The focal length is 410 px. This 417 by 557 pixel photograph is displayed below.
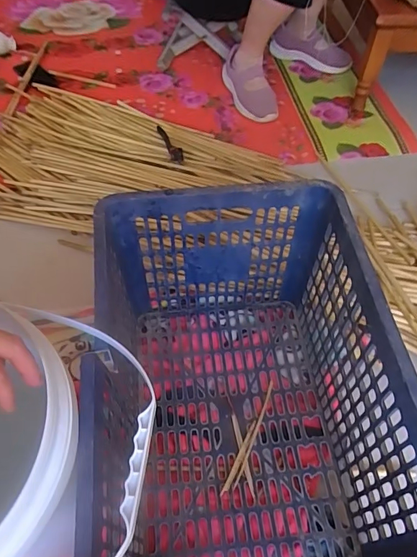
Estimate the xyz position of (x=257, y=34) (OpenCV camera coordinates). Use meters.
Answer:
(0.124, -0.607, 1.152)

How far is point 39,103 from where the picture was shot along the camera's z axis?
46.56 inches

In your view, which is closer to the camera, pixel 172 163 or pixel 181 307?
pixel 181 307

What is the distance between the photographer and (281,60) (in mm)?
1408

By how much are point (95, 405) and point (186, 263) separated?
33.3cm

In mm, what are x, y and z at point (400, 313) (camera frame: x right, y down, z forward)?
(350, 68, 746)

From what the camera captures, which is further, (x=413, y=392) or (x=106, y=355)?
(x=106, y=355)

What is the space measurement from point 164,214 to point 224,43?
38.72 inches

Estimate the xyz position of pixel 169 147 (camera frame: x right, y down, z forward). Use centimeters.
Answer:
(-9.6, -31.3, 107.1)

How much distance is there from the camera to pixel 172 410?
65.9cm

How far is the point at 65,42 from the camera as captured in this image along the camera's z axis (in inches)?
55.66

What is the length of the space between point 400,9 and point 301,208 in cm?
74.9

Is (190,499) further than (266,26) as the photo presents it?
No

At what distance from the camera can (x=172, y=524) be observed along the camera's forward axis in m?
0.545

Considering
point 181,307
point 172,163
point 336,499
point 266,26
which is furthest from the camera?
point 266,26

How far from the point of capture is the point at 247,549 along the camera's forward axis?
0.525 metres

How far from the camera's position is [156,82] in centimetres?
131.0

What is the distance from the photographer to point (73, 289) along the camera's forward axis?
2.998ft

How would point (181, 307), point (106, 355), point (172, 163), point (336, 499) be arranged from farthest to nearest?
point (172, 163) → point (181, 307) → point (336, 499) → point (106, 355)

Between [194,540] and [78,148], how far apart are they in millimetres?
912

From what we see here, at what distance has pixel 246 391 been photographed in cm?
68.4

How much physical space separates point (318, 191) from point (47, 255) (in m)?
0.606

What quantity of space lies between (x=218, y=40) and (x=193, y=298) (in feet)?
2.957
